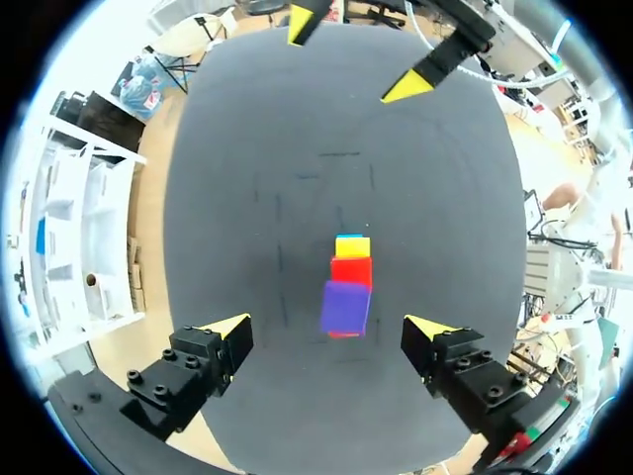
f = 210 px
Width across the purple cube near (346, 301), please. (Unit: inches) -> Somewhere near 1.4 inches.
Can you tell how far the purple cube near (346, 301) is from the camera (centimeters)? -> It's roughly 15.8 centimeters from the lens.
